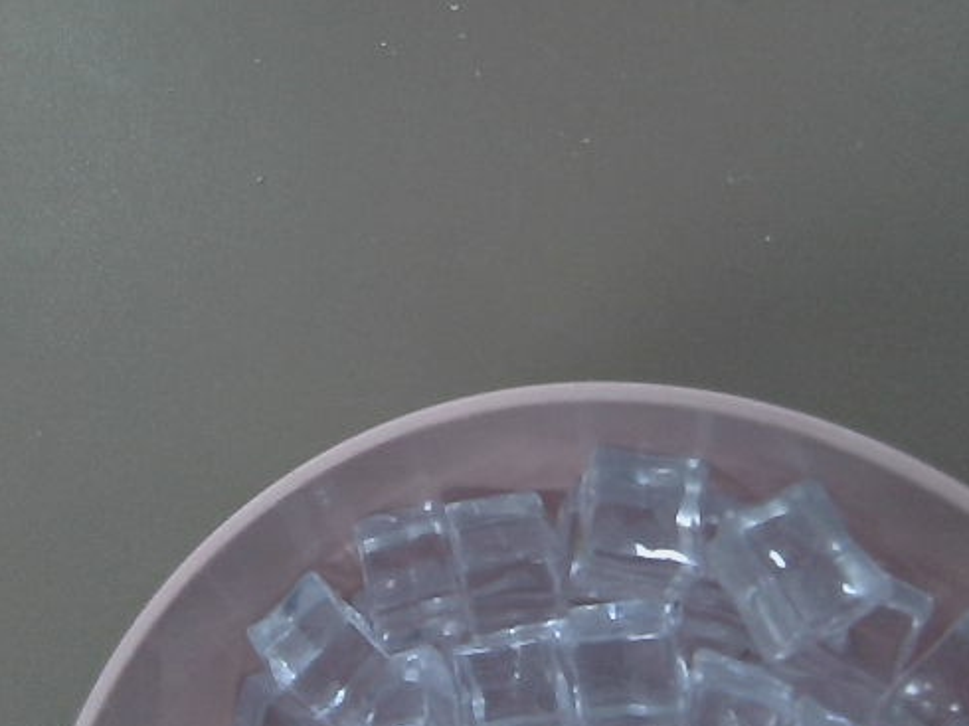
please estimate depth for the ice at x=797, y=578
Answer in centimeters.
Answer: about 16 centimeters
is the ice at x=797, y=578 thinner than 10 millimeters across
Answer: no
